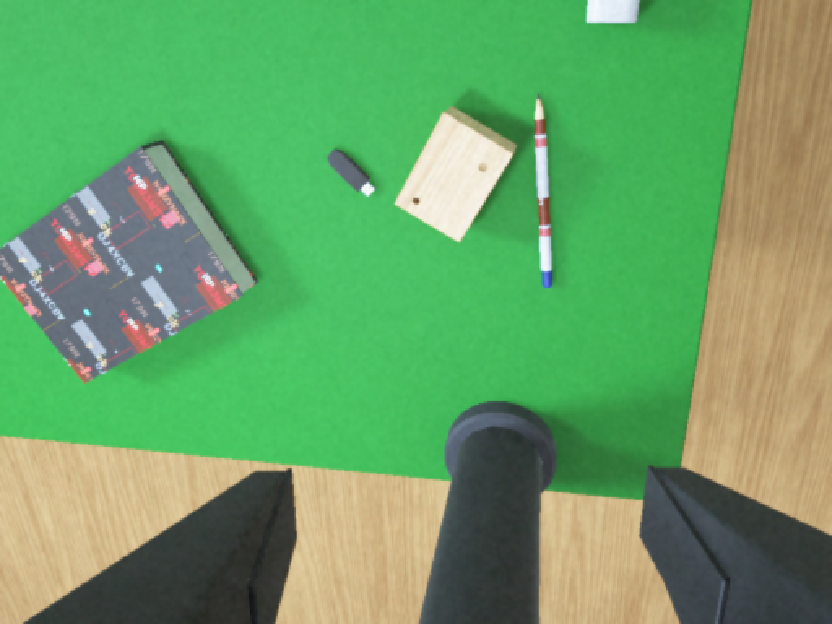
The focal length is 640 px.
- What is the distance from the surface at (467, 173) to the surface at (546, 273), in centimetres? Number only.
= 9.6
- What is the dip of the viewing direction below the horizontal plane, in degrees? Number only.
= 64
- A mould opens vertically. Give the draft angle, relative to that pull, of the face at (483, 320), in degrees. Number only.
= 90
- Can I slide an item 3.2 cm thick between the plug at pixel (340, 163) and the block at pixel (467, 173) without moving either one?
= No
